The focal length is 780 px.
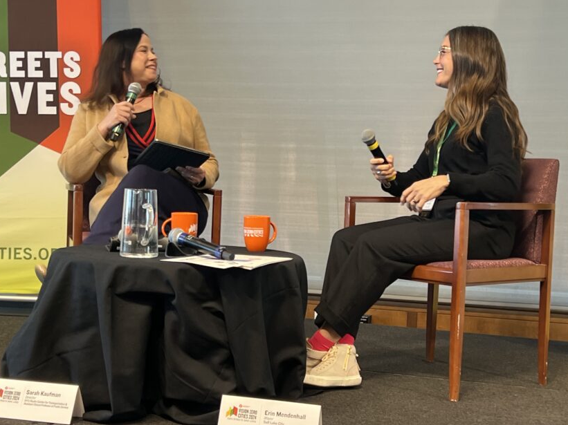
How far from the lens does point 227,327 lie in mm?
1927

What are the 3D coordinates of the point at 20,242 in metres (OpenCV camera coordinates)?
(-1.19, 0.14, 3.54)

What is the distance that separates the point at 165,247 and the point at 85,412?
1.58ft

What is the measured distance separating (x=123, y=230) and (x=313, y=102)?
1.89 m

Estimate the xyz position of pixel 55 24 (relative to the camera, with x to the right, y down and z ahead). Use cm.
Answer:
(-100, -82, 345)

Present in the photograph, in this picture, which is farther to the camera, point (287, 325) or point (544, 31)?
point (544, 31)

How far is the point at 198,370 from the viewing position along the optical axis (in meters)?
1.91

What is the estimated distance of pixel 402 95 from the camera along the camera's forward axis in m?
3.58

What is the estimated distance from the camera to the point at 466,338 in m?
3.28

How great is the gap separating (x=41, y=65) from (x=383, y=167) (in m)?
1.75

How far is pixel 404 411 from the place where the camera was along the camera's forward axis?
2.13 m

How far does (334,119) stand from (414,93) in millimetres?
386

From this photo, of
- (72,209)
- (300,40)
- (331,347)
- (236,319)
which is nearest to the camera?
(236,319)

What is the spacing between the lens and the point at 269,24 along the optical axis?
3743 millimetres

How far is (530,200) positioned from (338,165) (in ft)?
4.10

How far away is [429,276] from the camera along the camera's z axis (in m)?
2.32

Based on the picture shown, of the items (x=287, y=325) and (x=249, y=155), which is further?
(x=249, y=155)

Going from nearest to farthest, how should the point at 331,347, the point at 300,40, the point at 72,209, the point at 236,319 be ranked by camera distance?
the point at 236,319 < the point at 331,347 < the point at 72,209 < the point at 300,40

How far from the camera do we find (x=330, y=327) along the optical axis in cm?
231

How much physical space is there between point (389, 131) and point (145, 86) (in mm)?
1175

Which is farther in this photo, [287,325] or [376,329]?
[376,329]

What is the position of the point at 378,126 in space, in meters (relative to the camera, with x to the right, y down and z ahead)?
(0.44, -0.40, 3.63)

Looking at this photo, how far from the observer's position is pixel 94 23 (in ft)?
11.2
